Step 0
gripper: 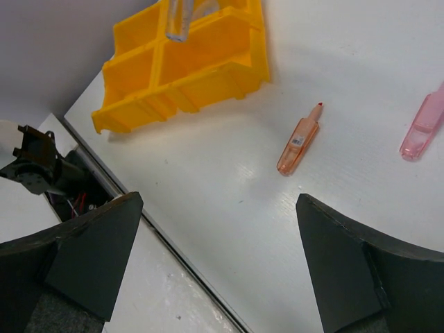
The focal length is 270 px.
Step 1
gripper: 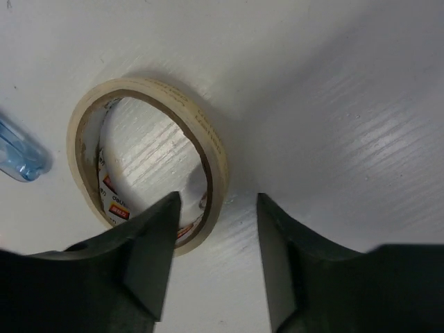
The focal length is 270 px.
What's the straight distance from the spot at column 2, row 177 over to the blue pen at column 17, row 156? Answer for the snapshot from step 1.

about 33 mm

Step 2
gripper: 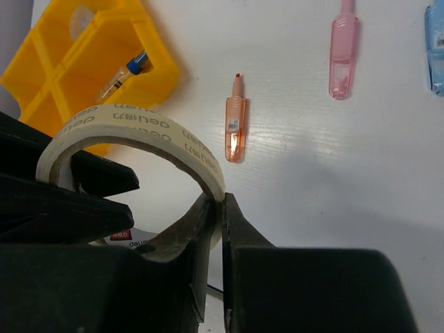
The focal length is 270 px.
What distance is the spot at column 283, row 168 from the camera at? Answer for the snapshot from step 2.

about 324 mm

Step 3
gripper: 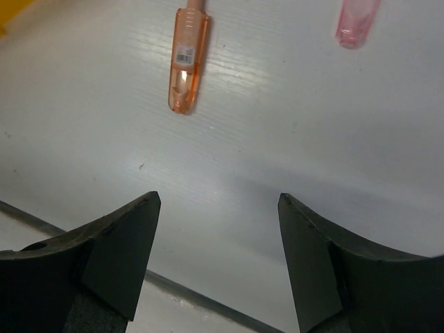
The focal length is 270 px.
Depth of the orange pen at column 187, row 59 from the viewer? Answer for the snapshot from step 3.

about 221 mm

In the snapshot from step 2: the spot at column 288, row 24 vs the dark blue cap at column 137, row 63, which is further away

the dark blue cap at column 137, row 63

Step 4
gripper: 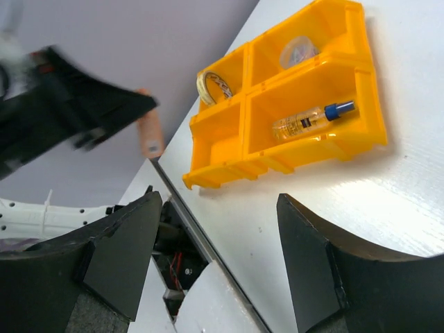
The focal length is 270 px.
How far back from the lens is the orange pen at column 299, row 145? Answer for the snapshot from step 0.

about 359 mm

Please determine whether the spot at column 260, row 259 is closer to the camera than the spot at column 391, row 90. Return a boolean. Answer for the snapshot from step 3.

false

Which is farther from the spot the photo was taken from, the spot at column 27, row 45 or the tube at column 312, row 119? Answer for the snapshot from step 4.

the spot at column 27, row 45

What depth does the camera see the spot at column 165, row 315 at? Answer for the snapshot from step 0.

about 358 mm

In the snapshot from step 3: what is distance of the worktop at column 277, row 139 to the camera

about 231 mm

